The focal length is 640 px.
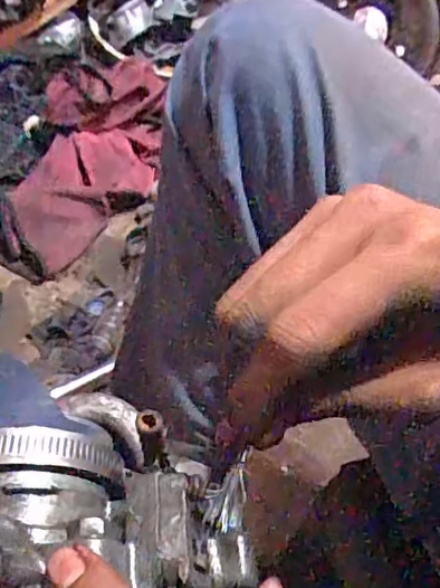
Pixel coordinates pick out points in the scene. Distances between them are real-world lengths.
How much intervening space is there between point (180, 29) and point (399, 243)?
1121mm

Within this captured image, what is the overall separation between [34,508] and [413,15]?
1001 mm

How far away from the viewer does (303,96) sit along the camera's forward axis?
42.1cm

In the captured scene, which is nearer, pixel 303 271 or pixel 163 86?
pixel 303 271

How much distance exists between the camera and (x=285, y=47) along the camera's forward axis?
42.6cm

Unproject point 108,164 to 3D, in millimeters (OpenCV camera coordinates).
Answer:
(-168, -182, 986)

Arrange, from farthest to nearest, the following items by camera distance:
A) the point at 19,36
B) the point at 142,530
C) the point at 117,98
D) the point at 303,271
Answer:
the point at 19,36, the point at 117,98, the point at 303,271, the point at 142,530

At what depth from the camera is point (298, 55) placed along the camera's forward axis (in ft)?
1.400

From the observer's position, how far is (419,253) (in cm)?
19.7

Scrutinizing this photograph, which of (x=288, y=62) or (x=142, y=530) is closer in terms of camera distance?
(x=142, y=530)

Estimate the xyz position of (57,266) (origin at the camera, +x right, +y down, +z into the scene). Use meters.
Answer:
(-0.239, -0.037, 0.937)

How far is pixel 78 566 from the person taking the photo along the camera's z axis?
5.93 inches

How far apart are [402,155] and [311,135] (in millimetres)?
57

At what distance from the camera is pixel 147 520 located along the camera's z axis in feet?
0.591

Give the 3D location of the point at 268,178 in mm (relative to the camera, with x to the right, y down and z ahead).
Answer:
(29, -70, 445)

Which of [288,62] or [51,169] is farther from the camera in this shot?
[51,169]

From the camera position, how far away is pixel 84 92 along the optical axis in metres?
0.988

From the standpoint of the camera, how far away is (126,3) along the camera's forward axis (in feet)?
3.974

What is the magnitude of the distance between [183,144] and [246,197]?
66mm

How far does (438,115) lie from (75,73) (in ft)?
2.176

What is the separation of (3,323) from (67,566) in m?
0.727

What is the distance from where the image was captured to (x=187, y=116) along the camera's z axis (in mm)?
477

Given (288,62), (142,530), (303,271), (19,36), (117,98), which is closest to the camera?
(142,530)
